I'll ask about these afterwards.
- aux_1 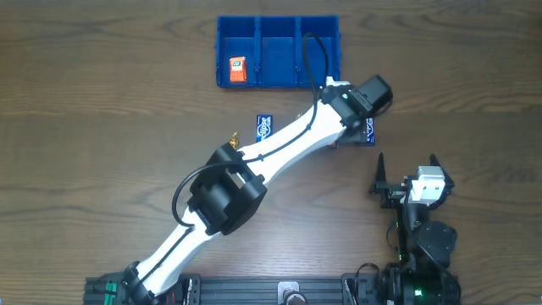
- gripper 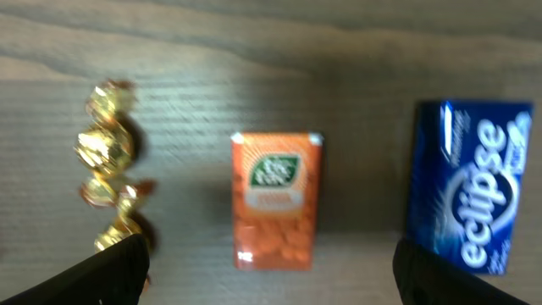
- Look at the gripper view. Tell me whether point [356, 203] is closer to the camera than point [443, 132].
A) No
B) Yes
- A) No
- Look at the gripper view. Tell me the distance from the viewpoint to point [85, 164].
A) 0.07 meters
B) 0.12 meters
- B) 0.12 meters
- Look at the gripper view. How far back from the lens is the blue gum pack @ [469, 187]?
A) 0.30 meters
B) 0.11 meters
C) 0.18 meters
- B) 0.11 meters
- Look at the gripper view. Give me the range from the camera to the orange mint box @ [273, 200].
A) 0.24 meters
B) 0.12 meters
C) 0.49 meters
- B) 0.12 meters
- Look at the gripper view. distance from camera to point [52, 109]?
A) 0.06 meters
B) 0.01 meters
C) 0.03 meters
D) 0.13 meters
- D) 0.13 meters
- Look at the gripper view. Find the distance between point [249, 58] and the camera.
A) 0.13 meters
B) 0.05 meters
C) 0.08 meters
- A) 0.13 meters
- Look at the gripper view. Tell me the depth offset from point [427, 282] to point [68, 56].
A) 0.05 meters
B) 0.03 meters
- A) 0.05 meters
